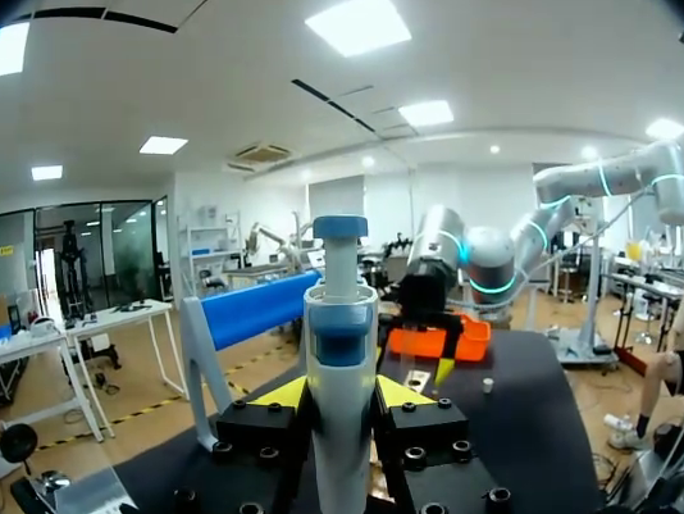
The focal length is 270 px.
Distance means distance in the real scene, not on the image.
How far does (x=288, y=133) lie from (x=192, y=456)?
12.768 ft

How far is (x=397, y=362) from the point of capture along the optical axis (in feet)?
2.194

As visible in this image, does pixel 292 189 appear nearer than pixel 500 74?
No

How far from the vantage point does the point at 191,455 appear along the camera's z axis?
30.9 centimetres

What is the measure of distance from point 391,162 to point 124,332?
5516 millimetres

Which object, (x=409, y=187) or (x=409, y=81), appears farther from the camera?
(x=409, y=187)

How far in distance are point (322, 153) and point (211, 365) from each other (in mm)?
4704

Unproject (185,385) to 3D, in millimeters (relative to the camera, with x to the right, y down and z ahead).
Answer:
(-1152, 915, 1584)

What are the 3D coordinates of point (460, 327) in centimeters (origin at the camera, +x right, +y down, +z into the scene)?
(17.6, 10.2, 36.7)

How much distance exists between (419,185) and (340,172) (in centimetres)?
172.4

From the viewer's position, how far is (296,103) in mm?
2651

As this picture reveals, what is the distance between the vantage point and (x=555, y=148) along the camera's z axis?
3.226 meters

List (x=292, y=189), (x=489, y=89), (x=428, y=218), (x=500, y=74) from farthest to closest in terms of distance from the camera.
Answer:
(x=292, y=189) > (x=489, y=89) > (x=500, y=74) > (x=428, y=218)

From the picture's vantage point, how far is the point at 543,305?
3.280m

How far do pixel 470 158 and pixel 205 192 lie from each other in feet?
16.739

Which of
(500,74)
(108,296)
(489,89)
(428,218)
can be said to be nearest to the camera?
(428,218)

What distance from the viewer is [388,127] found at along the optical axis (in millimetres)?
3526

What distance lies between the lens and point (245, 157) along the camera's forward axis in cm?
415.9

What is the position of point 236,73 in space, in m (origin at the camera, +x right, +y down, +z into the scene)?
(-0.919, -1.644, 1.876)

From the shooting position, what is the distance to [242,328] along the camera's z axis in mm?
342

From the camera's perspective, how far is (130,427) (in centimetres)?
112.8

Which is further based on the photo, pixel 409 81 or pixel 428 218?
pixel 409 81

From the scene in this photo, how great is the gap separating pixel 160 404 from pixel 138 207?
15.796ft
